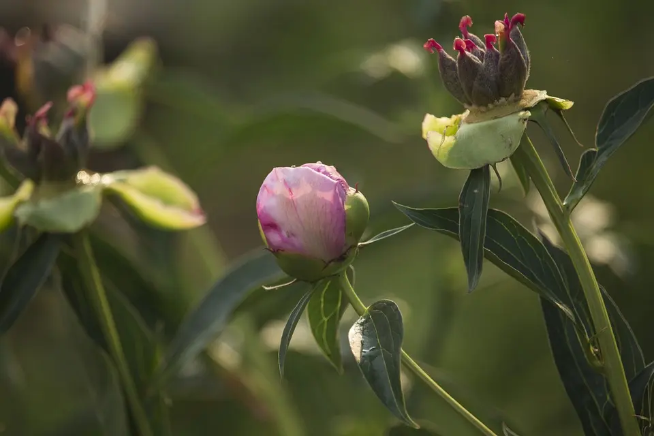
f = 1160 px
For a two-finger grasp, how wide is the flower bud located at column 311, row 219? Answer: about 3.6 cm
What's the depth to the flower bud located at column 311, row 219? Answer: about 38.8 cm
